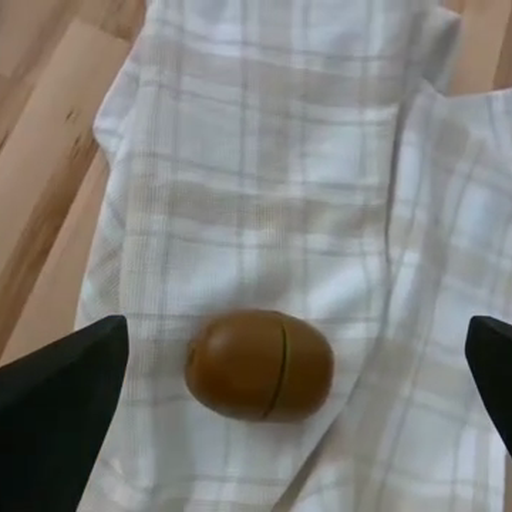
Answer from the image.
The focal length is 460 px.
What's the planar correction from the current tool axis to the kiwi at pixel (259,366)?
left 1.3 centimeters, down 4.8 centimeters
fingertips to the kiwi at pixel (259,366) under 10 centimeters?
yes
